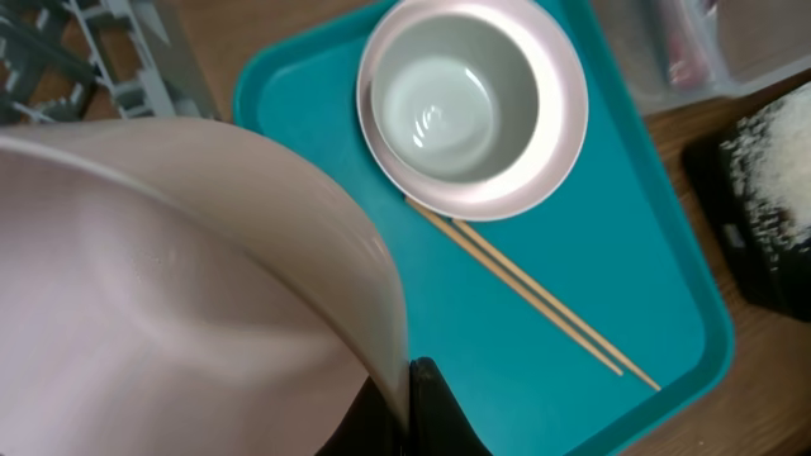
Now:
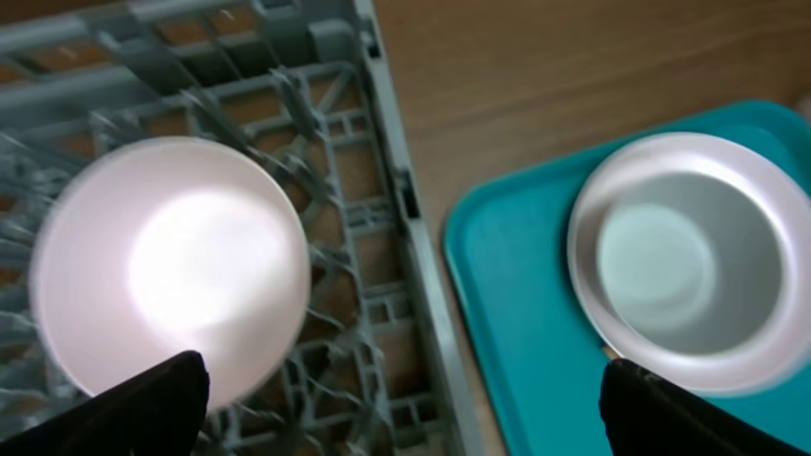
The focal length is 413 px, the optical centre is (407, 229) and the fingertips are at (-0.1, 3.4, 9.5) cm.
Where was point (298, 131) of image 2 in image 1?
[41, 7]
